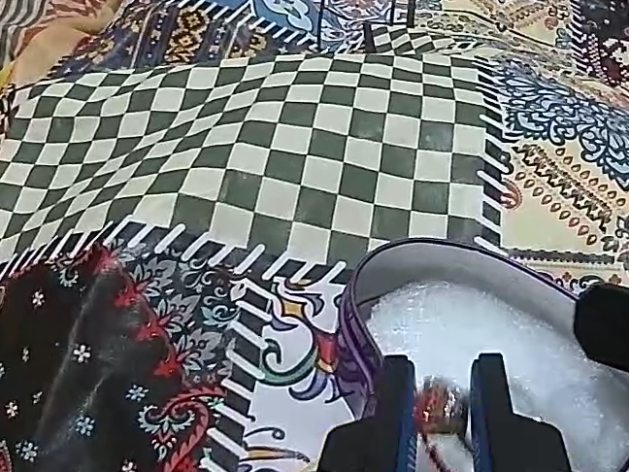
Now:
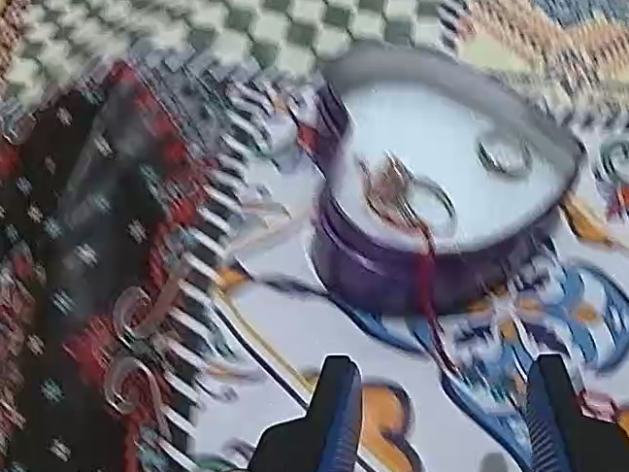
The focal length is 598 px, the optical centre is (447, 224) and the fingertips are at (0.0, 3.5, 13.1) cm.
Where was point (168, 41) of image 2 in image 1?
[154, 215]
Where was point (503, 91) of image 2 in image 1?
[567, 296]
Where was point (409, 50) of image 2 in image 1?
[449, 236]
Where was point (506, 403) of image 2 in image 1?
out of view
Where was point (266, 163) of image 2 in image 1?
[279, 390]
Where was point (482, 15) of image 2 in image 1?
[530, 176]
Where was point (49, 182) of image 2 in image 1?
[25, 377]
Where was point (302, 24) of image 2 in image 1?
[316, 192]
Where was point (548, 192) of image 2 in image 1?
[625, 442]
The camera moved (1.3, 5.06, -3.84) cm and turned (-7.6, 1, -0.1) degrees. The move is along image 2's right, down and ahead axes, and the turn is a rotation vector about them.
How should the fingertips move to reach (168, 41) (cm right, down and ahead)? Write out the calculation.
Same point in image 1: (154, 215)
Lens distortion: too large to triangulate
Depth by eye ≈ 22.9 cm
Right of the camera ≈ -12.0 cm
Down from the camera ≈ -7.9 cm
Offset = (right, down, depth) - fingertips = (-12.0, -7.9, 22.9) - (0.0, 3.5, 13.1) = (-12.0, -11.4, 9.8) cm
Between the fingers? no
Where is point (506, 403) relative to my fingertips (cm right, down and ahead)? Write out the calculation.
Same point in image 1: out of view, so can't triangulate
Depth by eye ≈ 17.3 cm
Right of the camera ≈ 1.8 cm
Down from the camera ≈ 5.4 cm
Offset = (right, down, depth) - fingertips = (1.8, 5.4, 17.3) - (0.0, 3.5, 13.1) = (1.8, 1.9, 4.2) cm
Between the fingers? no
